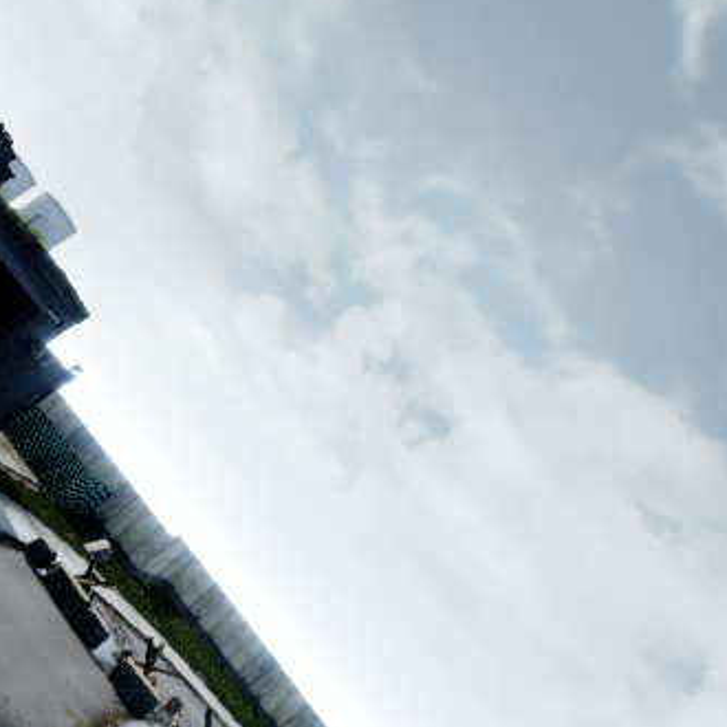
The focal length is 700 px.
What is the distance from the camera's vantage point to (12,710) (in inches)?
553

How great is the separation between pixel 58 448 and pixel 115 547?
825 centimetres

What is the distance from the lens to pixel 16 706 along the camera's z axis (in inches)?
567

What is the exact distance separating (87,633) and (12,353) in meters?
11.7

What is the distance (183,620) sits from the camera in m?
49.9

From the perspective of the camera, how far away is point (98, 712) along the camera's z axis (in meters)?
19.0

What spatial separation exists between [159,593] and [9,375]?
25622 millimetres

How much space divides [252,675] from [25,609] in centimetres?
3598

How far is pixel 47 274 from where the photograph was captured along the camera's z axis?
25718 millimetres

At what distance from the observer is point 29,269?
25.8 meters

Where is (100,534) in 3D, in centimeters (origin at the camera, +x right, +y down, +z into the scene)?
(-1671, 1073, 4210)

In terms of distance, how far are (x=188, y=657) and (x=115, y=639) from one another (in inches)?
562

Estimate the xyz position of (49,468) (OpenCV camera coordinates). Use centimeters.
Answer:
(-1759, 584, 3700)

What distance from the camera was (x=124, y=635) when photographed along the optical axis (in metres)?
29.5

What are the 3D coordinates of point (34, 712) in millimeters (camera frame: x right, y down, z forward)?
(-7548, 7943, 15013)

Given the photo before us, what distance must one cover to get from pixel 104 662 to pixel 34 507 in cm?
1008

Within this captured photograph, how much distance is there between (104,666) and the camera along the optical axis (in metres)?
23.1

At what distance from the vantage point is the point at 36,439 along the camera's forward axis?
37.5 meters
